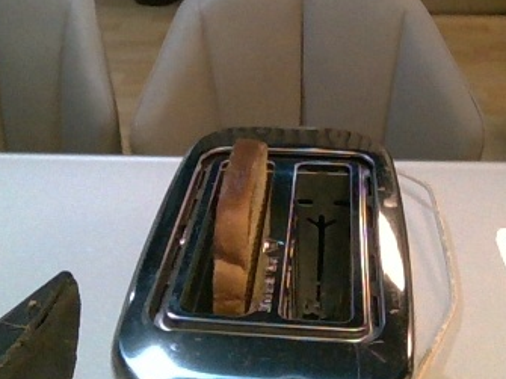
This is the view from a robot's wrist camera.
bread (x, y): (x=239, y=224)
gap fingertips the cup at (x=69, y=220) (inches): not in the image
toaster visible: yes
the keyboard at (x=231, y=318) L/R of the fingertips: no keyboard in view
